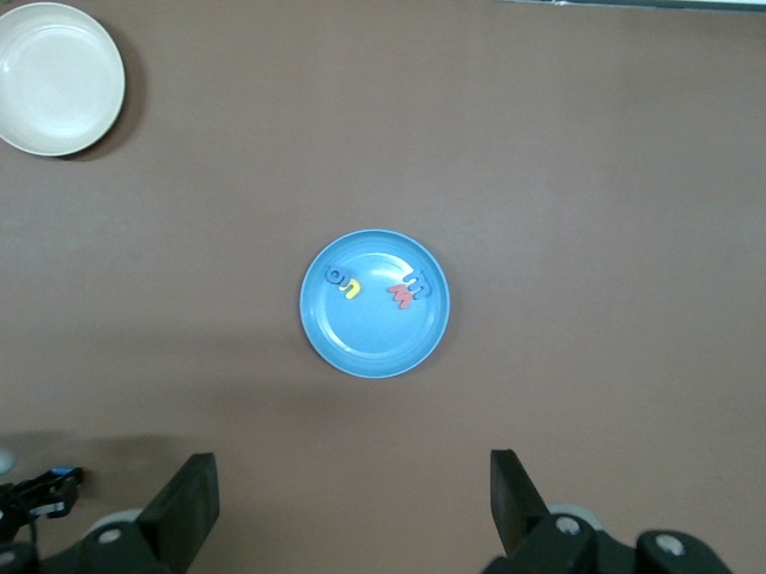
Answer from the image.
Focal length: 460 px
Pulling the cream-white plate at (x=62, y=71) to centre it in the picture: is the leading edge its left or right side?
right
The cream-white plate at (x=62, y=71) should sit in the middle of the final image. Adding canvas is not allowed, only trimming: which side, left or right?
right
